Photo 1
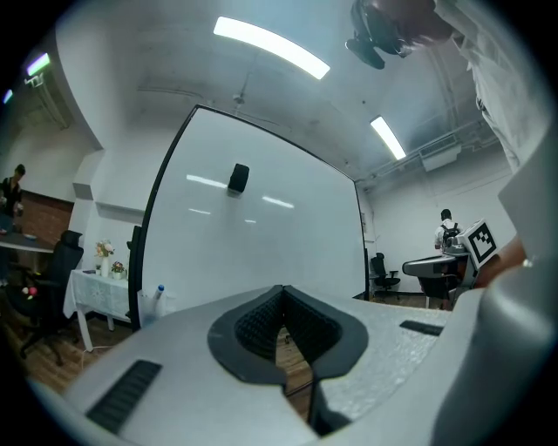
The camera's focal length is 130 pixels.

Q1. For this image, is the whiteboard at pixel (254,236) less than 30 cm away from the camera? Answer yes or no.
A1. no

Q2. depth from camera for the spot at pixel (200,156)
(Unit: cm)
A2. 41.6 cm from the camera.

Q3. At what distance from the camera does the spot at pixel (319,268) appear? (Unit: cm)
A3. Around 60.8 cm.

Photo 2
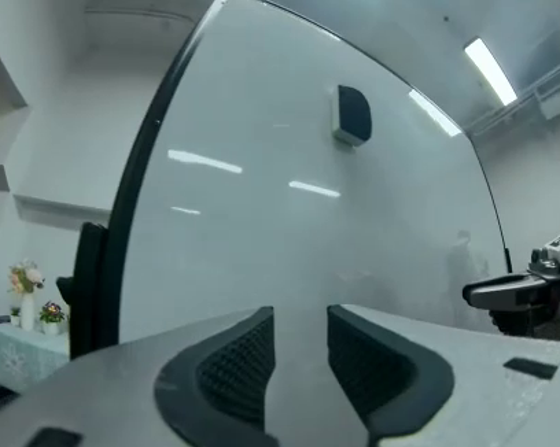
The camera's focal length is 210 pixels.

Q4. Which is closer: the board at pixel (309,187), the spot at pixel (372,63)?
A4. Looks like the board at pixel (309,187).

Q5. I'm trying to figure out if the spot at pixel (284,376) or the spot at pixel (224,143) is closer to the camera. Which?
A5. The spot at pixel (284,376), by the look of it.

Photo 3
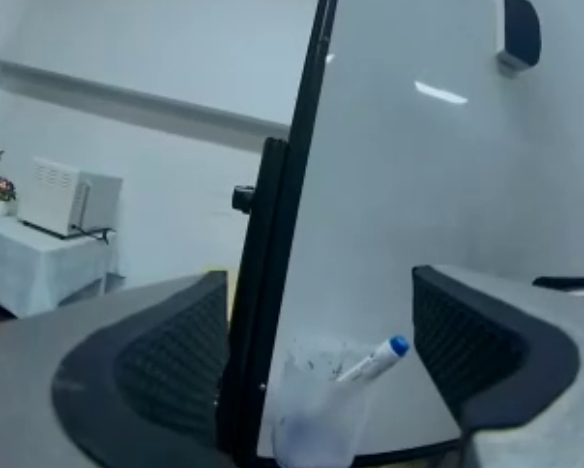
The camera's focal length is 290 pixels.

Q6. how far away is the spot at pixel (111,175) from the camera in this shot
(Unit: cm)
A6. Its depth is about 146.1 cm.

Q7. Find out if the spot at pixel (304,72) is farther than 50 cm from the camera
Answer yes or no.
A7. no

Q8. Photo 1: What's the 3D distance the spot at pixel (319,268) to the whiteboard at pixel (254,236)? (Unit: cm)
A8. Looks like 36.3 cm.

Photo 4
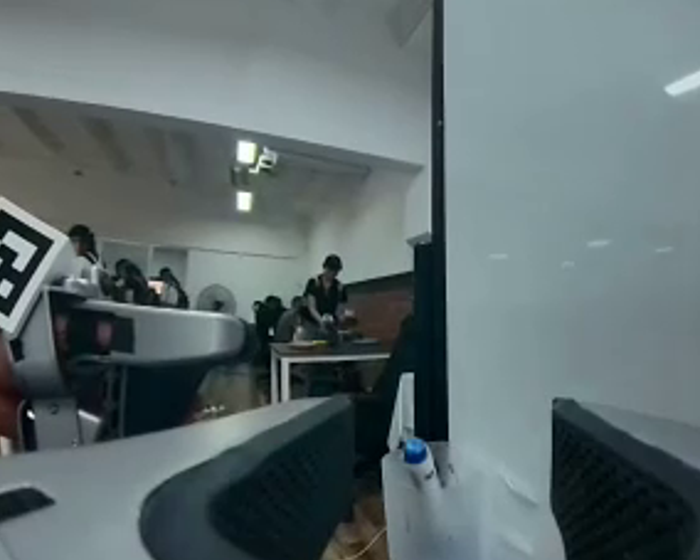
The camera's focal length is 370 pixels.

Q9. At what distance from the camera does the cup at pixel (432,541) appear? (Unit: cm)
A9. Its depth is about 24.5 cm.

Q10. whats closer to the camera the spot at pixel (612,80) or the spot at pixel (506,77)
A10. Closer: the spot at pixel (612,80)

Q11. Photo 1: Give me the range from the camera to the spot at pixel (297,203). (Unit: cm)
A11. It's roughly 62.0 cm from the lens.

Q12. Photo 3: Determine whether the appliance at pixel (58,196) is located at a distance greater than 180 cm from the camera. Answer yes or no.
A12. no

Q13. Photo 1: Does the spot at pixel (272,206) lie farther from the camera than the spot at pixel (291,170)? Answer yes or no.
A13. no

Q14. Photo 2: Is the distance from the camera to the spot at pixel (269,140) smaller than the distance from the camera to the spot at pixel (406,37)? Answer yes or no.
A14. yes

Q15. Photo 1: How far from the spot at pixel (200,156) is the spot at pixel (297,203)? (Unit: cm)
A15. Approximately 45.6 cm.

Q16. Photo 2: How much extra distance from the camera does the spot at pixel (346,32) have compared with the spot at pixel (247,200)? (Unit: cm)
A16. The spot at pixel (346,32) is 127.1 cm farther back.

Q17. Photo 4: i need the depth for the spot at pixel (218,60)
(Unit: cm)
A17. Estimated at 232.5 cm.

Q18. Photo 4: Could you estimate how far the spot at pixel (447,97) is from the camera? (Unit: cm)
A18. 32.1 cm, roughly.

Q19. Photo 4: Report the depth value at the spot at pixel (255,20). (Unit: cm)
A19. 236.4 cm.

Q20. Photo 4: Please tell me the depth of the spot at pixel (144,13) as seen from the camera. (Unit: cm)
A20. 217.5 cm from the camera.

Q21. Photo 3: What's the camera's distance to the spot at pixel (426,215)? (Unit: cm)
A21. Around 28.1 cm.

